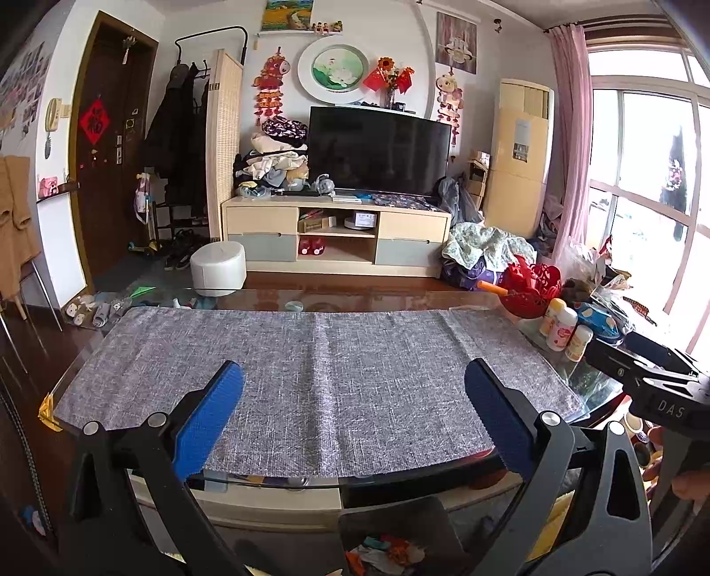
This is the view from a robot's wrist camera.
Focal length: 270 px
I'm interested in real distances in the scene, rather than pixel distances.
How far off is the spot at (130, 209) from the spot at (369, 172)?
2.09 metres.
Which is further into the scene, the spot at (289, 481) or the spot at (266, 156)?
The spot at (266, 156).
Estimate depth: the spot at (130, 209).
1.72 metres.
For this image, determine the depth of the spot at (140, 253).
1.86 metres.
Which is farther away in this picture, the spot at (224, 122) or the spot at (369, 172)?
The spot at (369, 172).
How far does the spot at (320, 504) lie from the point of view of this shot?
0.36 metres.
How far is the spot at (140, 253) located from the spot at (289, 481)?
2.49 metres.
